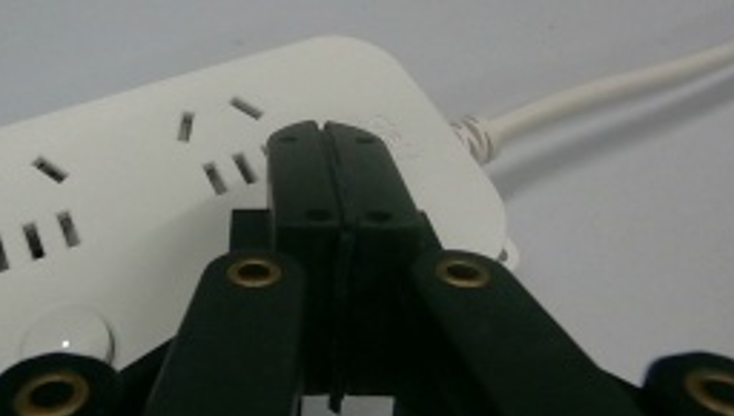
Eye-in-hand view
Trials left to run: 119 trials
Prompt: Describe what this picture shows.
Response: A black gripper with brass-coloured rings at its joints is held over a white power strip with a cable, lying on a pale grey surface.

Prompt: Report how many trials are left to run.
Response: There are 119 trials left to run.

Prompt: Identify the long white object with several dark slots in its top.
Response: It is a power strip.

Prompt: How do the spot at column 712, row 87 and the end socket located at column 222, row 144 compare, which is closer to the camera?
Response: The end socket located at column 222, row 144, it seems.

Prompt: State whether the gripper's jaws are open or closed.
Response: Closed or nearly closed

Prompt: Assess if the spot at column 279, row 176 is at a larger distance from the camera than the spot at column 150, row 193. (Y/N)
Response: N

